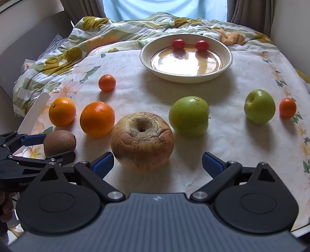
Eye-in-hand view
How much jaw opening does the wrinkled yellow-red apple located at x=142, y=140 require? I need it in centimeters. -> around 6.8 centimeters
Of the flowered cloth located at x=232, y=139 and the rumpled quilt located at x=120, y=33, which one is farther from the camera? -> the rumpled quilt
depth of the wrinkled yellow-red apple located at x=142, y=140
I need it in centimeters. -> around 13.7 centimeters
